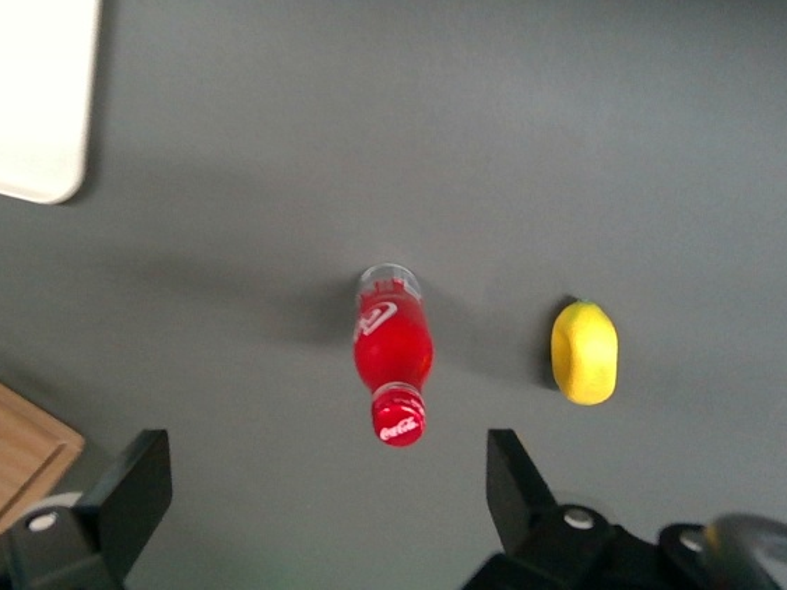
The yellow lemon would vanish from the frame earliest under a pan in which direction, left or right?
Left.
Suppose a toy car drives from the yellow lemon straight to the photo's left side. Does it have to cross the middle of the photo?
Yes.
